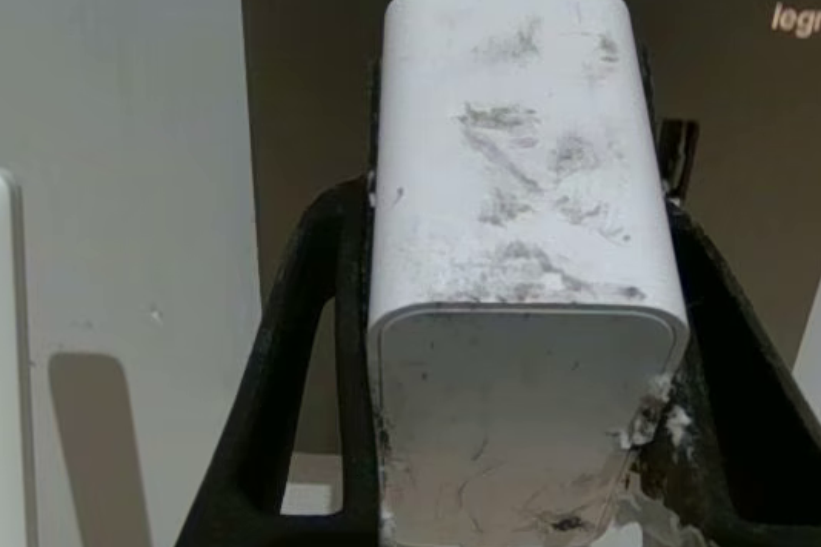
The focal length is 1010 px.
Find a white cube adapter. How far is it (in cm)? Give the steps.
Location: (528, 318)
Opposite edges: (372, 265), (675, 265)
Size in the image = 675 - 372 = 303 px
Physical size ≈ 2.8 cm
Depth = focal length × physical size / size in the image = 1010 × 2.8 / 303 = 9.3 cm
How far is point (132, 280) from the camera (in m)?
0.168
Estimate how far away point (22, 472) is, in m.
0.130
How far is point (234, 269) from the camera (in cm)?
16.6
